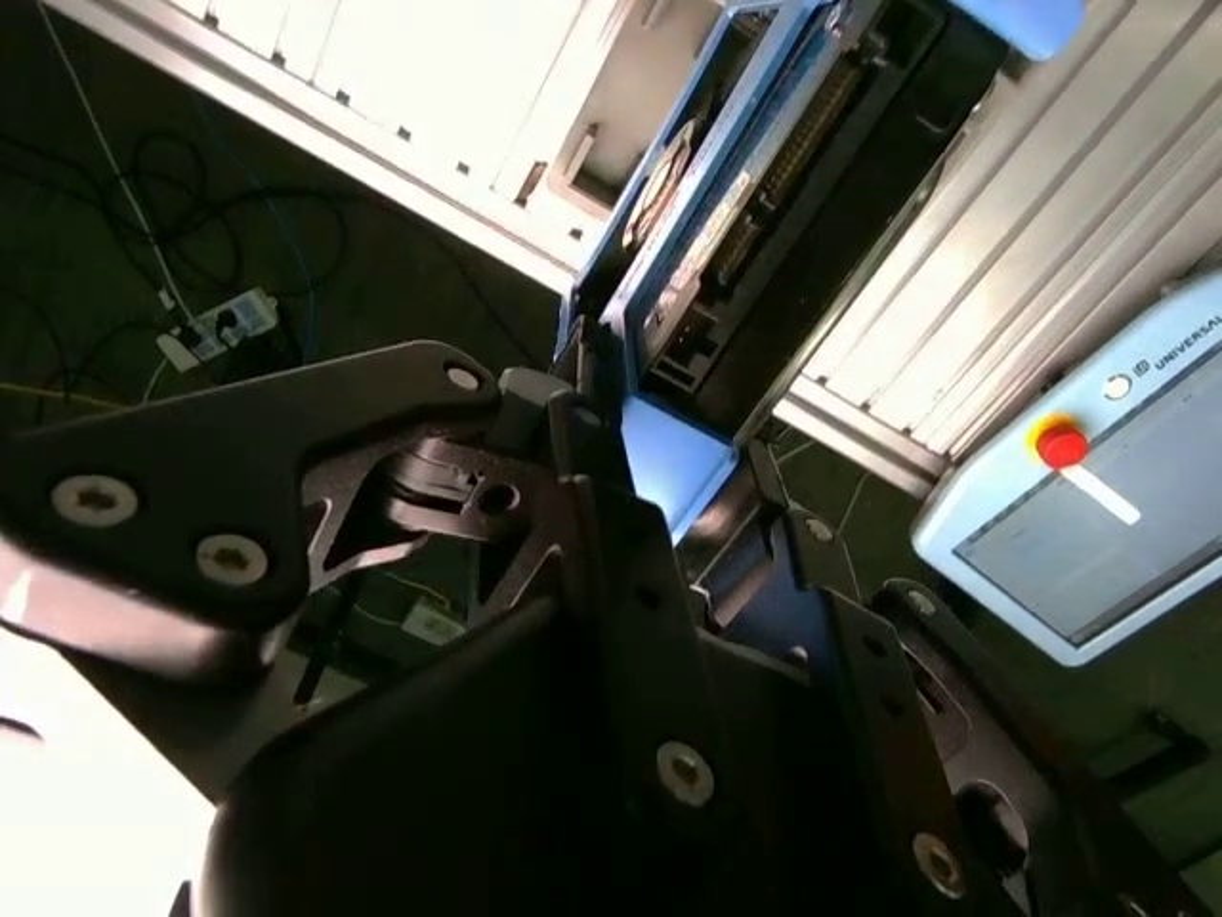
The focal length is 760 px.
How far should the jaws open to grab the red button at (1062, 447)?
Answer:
About 3.0 centimeters, judging by the image.
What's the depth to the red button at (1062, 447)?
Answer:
Depth: 49.3 centimeters.
